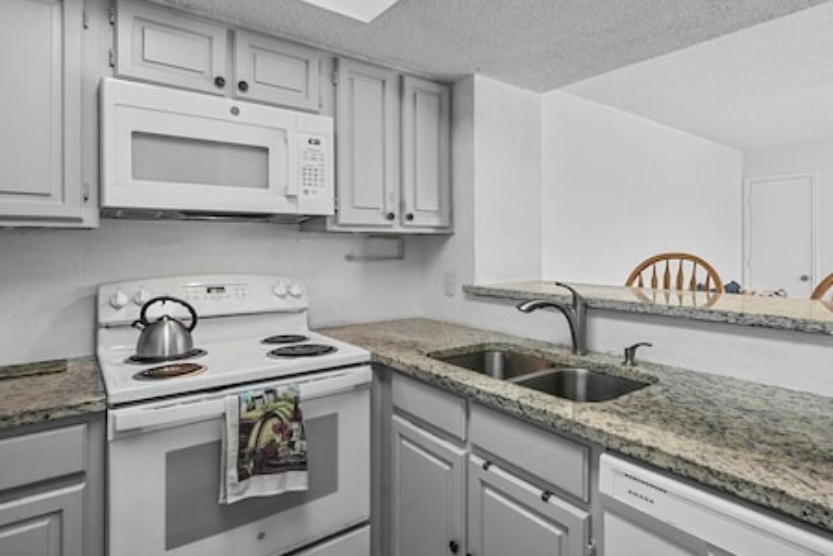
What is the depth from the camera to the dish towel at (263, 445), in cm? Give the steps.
Edges: (264, 388), (263, 497)
Real span across the view ≈ 32.3 cm
Apparent span = √((264 − 263)² + (497 − 388)²) = 109 px
Focal length ≈ 490 px
Depth = focal length × real span ÷ apparent span = 490 × 32.3 ÷ 109 = 145.2 cm
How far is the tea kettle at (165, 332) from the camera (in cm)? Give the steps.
Edges: (164, 295), (164, 360)
Real span across the view ≈ 21.9 cm
Apparent span = 360 − 295 = 65 px
Depth = focal length × real span ÷ apparent span = 490 × 21.9 ÷ 65 = 165.1 cm
